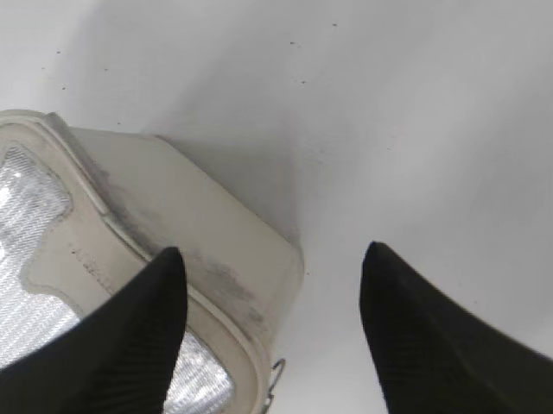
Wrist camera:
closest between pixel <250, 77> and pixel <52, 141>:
pixel <52, 141>
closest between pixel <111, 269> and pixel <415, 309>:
pixel <415, 309>
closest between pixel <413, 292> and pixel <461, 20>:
pixel <413, 292>
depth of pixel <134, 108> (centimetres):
31.6
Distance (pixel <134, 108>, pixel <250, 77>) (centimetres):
9.1
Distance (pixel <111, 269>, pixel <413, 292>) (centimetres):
12.6
